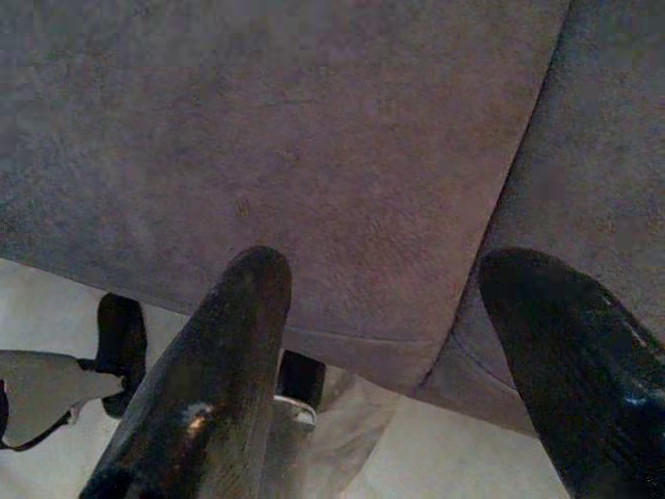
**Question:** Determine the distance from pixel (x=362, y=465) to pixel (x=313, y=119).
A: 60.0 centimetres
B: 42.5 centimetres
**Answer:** A: 60.0 centimetres

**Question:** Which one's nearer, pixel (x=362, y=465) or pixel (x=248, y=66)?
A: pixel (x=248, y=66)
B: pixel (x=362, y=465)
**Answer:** A: pixel (x=248, y=66)

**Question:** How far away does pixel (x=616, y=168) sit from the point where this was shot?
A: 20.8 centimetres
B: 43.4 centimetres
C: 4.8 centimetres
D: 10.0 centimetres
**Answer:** A: 20.8 centimetres

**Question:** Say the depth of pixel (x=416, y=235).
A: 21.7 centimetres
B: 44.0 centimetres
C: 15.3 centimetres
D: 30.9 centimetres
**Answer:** A: 21.7 centimetres

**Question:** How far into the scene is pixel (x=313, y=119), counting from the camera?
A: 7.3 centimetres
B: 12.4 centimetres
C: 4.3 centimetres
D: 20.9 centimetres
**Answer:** D: 20.9 centimetres

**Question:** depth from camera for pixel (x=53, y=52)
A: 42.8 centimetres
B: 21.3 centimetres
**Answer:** B: 21.3 centimetres

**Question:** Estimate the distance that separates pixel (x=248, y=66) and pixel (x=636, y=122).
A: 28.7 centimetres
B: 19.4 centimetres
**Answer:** B: 19.4 centimetres

